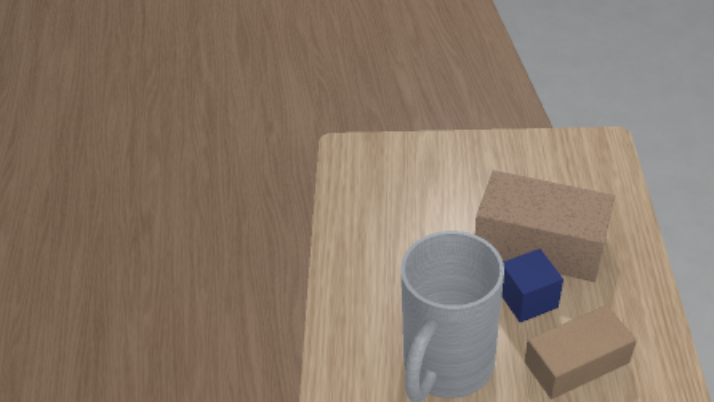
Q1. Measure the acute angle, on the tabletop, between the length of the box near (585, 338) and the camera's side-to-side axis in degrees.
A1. 24

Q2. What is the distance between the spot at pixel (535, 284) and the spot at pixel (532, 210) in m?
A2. 0.070

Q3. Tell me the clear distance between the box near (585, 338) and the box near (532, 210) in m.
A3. 0.048

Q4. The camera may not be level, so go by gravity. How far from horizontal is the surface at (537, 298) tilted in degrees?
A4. 89

